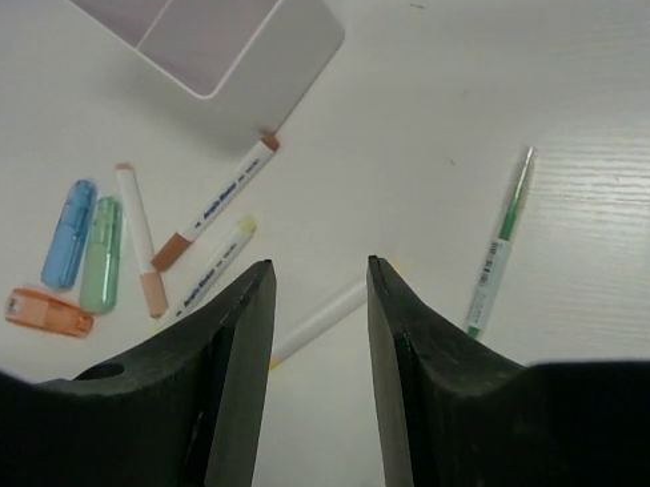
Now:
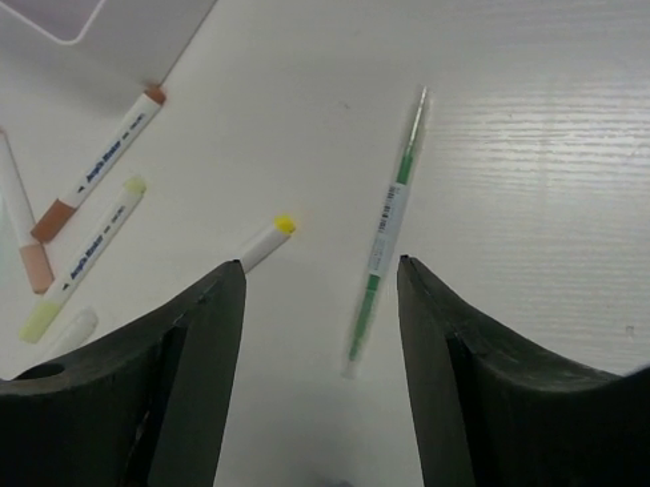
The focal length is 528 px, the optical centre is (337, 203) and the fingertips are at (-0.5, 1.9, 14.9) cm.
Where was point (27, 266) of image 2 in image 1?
[145, 292]
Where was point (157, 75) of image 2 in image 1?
[273, 123]
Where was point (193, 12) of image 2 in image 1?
[310, 68]
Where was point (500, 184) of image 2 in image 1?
[605, 246]
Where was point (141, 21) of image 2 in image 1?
[266, 78]
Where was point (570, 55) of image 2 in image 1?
out of view
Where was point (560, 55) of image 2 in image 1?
out of view
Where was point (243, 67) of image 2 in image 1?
[352, 119]
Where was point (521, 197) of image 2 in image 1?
[627, 261]
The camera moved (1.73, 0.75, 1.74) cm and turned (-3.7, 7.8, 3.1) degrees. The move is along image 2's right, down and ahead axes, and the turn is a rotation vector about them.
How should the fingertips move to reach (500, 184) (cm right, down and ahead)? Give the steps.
Match in image 1: (605, 246)
Lens distortion: small, but there's too little parallax to triangulate reliably
Depth ≈ 26.3 cm
Right of the camera = (x − centre x) × depth / focal length = (500 − 337) × 26.3 / 528 = 8.1 cm
Down from the camera = (y − centre y) × depth / focal length = (184 − 203) × 26.3 / 528 = -0.9 cm
Offset = (right, down, depth) − fingertips = (8.1, -0.9, 26.3) − (-0.5, 1.9, 14.9) = (8.6, -2.8, 11.4) cm
Is that point where the fingertips would close? no
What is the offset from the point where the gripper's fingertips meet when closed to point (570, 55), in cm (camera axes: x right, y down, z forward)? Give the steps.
Match in image 1: out of view, so can't triangulate
Depth ≈ 26.2 cm
Right of the camera = (x − centre x) × depth / focal length = (570 − 337) × 26.2 / 528 = 11.6 cm
Down from the camera = (y − centre y) × depth / focal length = (55 − 203) × 26.2 / 528 = -7.3 cm
Offset = (right, down, depth) − fingertips = (11.6, -7.3, 26.2) − (-0.5, 1.9, 14.9) = (12.1, -9.2, 11.3) cm
Is that point where the fingertips would close? no
